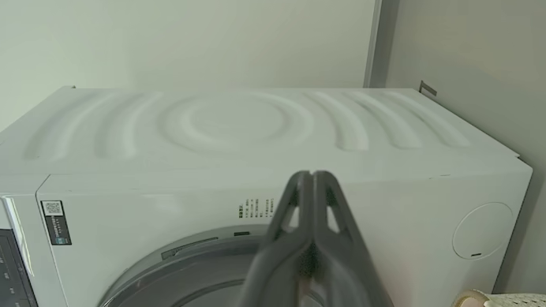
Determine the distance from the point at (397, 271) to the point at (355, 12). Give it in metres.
Best guess: 0.634 m.
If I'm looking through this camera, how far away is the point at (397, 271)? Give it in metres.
I'd say 0.564 m.
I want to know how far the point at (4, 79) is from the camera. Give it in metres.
0.870 m or so.
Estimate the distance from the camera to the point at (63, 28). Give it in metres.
Roughly 0.851 m.
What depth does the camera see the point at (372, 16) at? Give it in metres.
Maybe 0.934 m.
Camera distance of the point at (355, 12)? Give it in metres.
Around 0.930 m.
